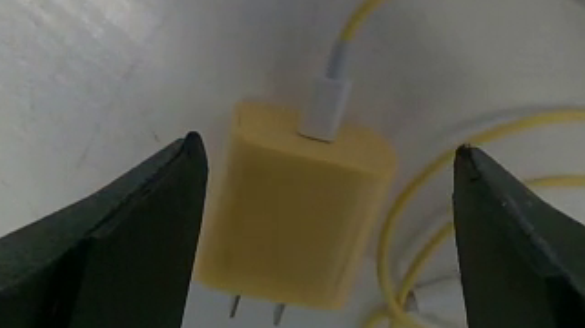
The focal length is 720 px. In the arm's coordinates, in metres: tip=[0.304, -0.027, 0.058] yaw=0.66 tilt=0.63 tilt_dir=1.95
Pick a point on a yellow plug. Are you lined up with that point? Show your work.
Yellow plug: pixel (299, 197)
Where the gripper would land if lowered vertically: (300, 88)
Error right in the image: about -0.004 m
Error up in the image: about -0.020 m
Image right, in the arm's axes = (cos(yaw), sin(yaw)) = (cos(0.66), sin(0.66)) = (0.790, 0.613)
Image up, in the arm's axes = (-sin(yaw), cos(yaw)) = (-0.613, 0.790)
Move = error right * image right + error up * image up = -0.004 * (0.790, 0.613) + (-0.020) * (-0.613, 0.790) = (0.009, -0.018) m
Goal = tip + move = (0.304, -0.027) + (0.009, -0.018) = (0.313, -0.045) m
Length of the move = sqrt(0.009^2 + (-0.018)^2) = 0.02012 m
Lined up (within 0.02 m)? 0.02012 >= 0.02, so no
